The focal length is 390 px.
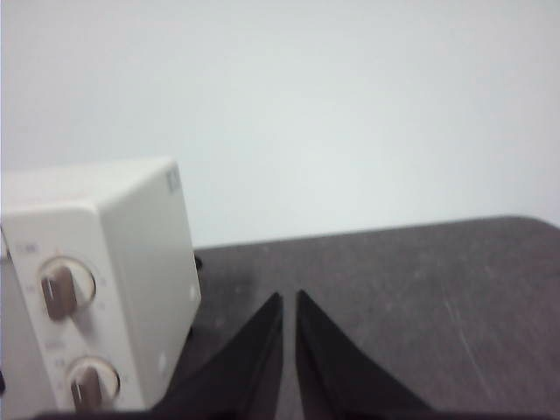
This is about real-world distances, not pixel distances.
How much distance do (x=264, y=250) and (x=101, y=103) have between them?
1.231ft

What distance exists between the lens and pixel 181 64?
2.153 feet

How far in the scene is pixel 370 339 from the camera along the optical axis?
0.43m

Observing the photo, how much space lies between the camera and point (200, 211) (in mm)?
731

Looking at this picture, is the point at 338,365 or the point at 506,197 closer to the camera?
the point at 338,365

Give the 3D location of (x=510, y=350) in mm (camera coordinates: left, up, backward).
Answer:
(-221, -140, -391)

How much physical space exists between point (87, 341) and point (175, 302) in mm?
117

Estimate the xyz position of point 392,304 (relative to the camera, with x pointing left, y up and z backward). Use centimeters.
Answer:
(-13.2, -11.9, -49.5)

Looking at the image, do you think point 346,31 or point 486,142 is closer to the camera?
point 346,31

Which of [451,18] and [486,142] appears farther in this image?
[486,142]

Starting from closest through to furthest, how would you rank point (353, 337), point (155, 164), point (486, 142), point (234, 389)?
point (234, 389) < point (155, 164) < point (353, 337) < point (486, 142)

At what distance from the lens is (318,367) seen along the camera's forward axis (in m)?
0.08

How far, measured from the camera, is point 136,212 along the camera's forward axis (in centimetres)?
30.7

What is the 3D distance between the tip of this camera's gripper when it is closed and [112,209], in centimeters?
18.7

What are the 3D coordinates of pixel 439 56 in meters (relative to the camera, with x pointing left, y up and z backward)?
(-0.256, 0.256, -0.665)

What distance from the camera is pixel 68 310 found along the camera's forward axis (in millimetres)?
253

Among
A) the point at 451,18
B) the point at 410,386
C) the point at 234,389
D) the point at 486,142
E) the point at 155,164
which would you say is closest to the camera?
the point at 234,389

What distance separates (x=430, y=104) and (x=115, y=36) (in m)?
0.54

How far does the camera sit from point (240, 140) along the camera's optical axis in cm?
69.5

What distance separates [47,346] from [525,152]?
2.528ft

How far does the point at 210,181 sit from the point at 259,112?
0.15 meters

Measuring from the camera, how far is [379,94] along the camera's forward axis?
680 millimetres

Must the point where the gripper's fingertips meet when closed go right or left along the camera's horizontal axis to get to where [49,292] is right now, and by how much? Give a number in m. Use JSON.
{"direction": "left", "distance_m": 0.146}

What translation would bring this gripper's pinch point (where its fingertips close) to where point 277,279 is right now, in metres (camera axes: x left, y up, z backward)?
(0.015, -0.077, -0.470)

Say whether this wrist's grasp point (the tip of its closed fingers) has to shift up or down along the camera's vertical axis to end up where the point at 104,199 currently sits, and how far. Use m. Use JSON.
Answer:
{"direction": "up", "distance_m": 0.036}

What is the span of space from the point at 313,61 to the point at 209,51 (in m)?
0.17

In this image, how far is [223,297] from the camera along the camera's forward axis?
0.55 metres
